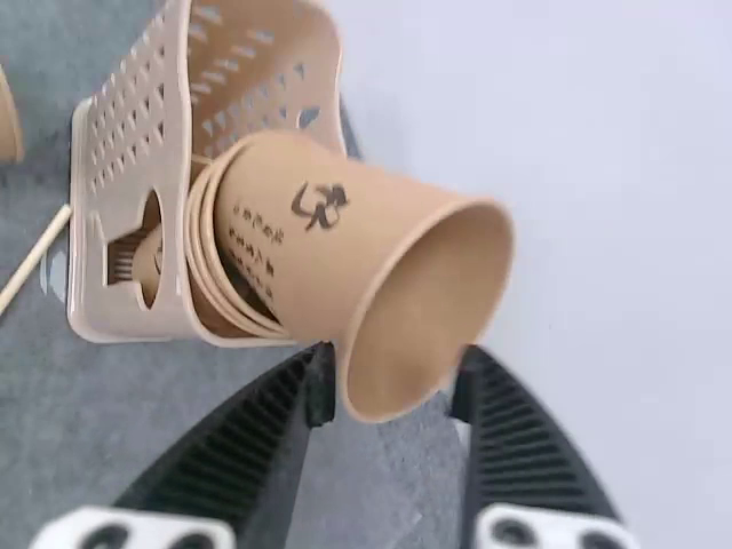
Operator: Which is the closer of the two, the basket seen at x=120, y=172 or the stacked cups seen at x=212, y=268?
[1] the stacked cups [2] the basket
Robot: 1
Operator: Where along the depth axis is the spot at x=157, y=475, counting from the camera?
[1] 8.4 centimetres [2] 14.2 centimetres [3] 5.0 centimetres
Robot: 1
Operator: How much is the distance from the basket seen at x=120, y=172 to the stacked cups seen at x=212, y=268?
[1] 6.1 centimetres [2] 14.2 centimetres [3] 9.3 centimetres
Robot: 3
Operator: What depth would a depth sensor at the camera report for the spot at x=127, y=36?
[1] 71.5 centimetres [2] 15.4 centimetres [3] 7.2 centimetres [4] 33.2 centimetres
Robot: 4
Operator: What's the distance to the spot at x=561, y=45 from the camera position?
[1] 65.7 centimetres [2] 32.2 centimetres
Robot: 2
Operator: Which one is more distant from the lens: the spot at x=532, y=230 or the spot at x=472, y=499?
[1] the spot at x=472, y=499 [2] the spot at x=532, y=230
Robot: 2
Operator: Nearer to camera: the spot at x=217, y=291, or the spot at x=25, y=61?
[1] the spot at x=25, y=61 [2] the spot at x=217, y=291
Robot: 2
